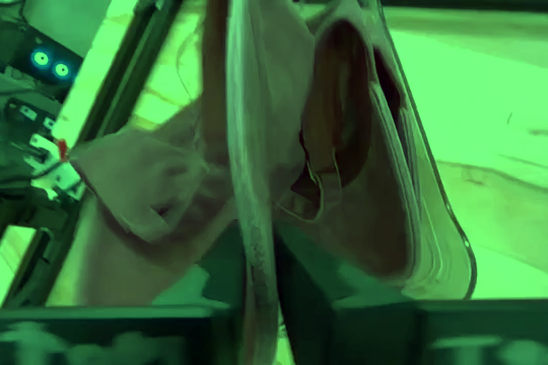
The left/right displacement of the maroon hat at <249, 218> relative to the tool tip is 0.6 cm to the left.
